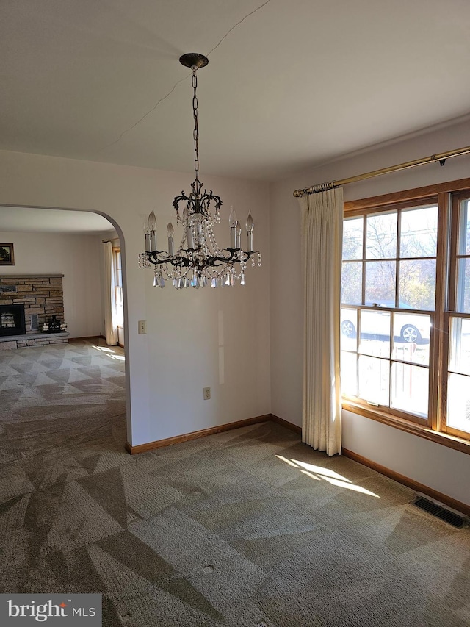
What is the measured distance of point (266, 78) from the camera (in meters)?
2.02

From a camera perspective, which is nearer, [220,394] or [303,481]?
[303,481]

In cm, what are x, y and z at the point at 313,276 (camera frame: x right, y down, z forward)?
(71, -33, 377)

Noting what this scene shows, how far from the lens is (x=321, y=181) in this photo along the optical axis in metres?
3.78

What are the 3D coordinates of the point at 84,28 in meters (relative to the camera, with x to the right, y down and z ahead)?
(-0.57, -1.09, 1.58)

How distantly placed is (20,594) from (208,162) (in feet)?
10.6

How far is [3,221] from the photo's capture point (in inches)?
281

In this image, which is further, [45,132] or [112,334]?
[112,334]

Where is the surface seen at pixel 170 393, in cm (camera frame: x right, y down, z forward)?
(-63, 77, 399)

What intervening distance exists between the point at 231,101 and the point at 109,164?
166 centimetres

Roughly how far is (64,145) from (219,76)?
5.13 feet

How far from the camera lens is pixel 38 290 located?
9.30 meters

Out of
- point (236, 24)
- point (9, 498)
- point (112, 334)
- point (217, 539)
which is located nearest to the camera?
point (236, 24)

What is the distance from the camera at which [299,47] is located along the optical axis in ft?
5.72

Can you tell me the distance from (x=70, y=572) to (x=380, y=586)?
1673mm

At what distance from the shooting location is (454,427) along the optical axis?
9.55 ft

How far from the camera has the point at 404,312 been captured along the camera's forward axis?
318 centimetres

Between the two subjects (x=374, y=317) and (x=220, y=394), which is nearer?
(x=374, y=317)

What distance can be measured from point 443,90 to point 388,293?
151cm

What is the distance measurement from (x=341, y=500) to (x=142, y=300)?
2.32 meters

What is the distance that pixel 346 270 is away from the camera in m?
3.68

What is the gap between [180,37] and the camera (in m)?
1.65

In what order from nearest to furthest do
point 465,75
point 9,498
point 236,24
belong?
1. point 236,24
2. point 465,75
3. point 9,498
